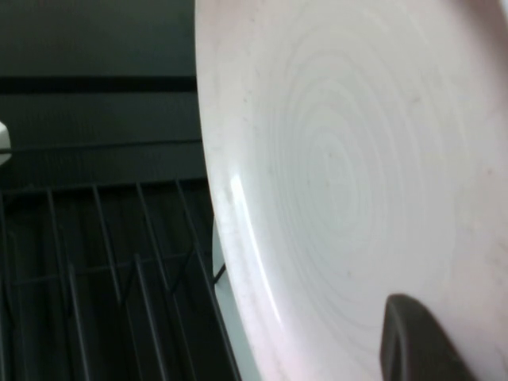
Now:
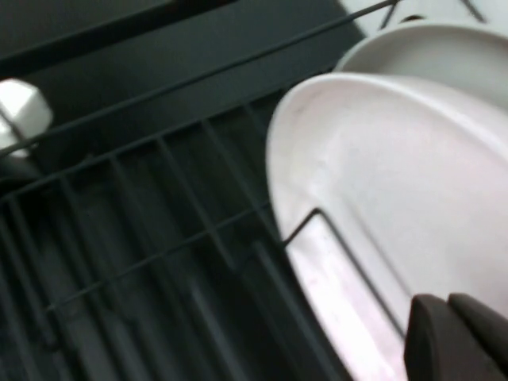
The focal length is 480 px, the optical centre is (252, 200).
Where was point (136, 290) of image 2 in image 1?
[29, 306]
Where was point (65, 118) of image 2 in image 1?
[20, 158]
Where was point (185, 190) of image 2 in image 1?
[102, 234]
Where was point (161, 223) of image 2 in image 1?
[72, 256]
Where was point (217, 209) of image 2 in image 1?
[126, 256]
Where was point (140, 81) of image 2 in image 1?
[93, 145]
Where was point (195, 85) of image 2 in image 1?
[138, 159]
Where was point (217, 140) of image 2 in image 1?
[143, 203]
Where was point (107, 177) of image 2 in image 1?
[38, 209]
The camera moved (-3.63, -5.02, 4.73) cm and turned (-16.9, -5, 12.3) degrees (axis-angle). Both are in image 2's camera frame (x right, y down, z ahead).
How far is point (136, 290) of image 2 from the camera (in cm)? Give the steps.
Match in image 1: (29, 306)
Lens distortion: small
With the camera's turn undone = (29, 306) rotated by (16.9, 5, -12.3) degrees = (95, 200)
Disparity in y = 200 − 290 = -90 px
Pixels from centre = 200 − 200 = 0 px
Depth = (focal length × move down − pixels from centre × move ahead) ÷ disparity = (480 × (-5.02) − 0 × 4.73) ÷ (-90) = (-2409.6 − 0) ÷ (-90) = -2409.6 ÷ (-90) = 26.8 cm
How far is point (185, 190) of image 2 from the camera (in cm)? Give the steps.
Match in image 1: (102, 234)
Lens distortion: small
With the camera's turn undone = (102, 234) rotated by (16.9, 5, -12.3) degrees = (140, 119)
Disparity in y = 119 − 190 = -71 px
Pixels from centre = 119 − 200 = -81 px
Depth = (focal length × move down − pixels from centre × move ahead) ÷ disparity = (480 × (-5.02) − (-81) × 4.73) ÷ (-71) = (-2409.6 − (-383.13)) ÷ (-71) = -2026.47 ÷ (-71) = 28.5 cm
